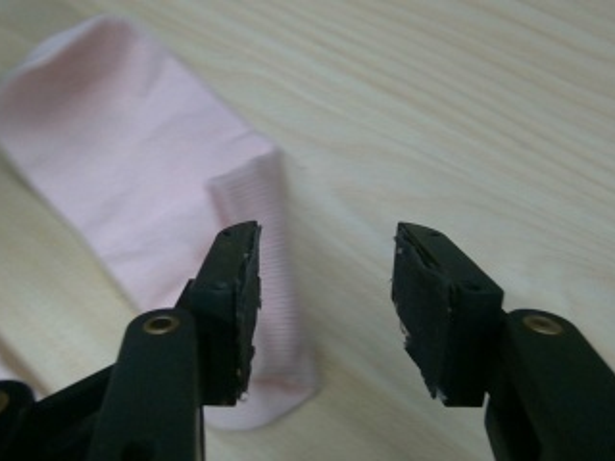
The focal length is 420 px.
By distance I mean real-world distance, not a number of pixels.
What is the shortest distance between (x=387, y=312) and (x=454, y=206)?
1.93 inches

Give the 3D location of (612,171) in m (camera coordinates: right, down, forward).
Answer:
(0.118, -0.023, 0.165)

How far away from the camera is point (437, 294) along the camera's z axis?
7.7 centimetres

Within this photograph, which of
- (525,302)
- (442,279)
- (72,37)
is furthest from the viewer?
(72,37)

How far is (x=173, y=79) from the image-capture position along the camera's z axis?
0.187 m

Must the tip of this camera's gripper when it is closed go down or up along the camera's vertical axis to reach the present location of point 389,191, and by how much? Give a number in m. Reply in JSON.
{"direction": "up", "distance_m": 0.022}

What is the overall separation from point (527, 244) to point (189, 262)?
126 millimetres

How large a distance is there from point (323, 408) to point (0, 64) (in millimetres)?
216

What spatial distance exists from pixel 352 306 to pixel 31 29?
206 millimetres

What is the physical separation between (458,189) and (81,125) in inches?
6.40

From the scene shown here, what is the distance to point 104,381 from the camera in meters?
0.062

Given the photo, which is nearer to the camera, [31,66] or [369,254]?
[369,254]

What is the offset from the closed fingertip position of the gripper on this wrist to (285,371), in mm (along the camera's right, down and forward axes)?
(-12, 42, 31)

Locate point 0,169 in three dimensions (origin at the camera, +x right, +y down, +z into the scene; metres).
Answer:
(-0.134, -0.026, 0.176)

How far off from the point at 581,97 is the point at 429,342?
0.501 feet

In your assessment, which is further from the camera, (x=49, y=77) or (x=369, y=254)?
(x=49, y=77)

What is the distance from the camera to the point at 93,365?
146mm

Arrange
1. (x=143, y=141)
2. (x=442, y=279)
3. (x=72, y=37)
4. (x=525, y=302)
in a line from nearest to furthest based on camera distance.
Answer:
(x=442, y=279), (x=525, y=302), (x=143, y=141), (x=72, y=37)

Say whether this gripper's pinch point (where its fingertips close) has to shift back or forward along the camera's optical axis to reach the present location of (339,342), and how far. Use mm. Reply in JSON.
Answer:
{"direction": "forward", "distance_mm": 33}

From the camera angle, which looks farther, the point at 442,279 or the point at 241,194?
the point at 241,194

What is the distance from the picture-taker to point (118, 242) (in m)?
0.161

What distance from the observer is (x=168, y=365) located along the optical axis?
59 mm

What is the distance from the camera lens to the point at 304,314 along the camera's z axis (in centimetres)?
14.9

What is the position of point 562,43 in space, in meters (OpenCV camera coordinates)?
(0.111, -0.082, 0.185)

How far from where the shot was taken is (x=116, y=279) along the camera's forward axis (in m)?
0.157

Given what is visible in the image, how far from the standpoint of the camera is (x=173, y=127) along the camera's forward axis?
0.585ft

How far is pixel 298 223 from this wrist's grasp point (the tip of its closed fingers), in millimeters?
50
